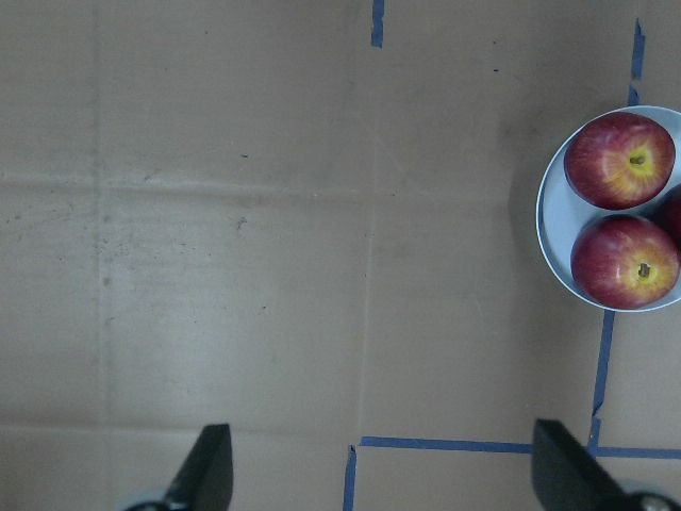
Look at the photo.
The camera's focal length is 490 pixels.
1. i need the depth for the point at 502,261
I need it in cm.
The camera sees the point at 502,261 at a depth of 46.3 centimeters.
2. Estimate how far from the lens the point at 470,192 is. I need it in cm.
The camera is separated from the point at 470,192 by 45.5 centimeters.
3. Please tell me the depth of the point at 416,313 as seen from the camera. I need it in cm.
The point at 416,313 appears at a camera distance of 46.8 centimeters.
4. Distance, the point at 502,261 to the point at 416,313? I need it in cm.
The distance from the point at 502,261 to the point at 416,313 is 9.4 centimeters.
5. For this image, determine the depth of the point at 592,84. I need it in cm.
Along the camera's viewing axis, the point at 592,84 is 44.5 centimeters out.
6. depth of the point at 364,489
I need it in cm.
Measured from the camera, the point at 364,489 is 48.9 centimeters away.
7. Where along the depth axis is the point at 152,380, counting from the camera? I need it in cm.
The camera is separated from the point at 152,380 by 47.4 centimeters.
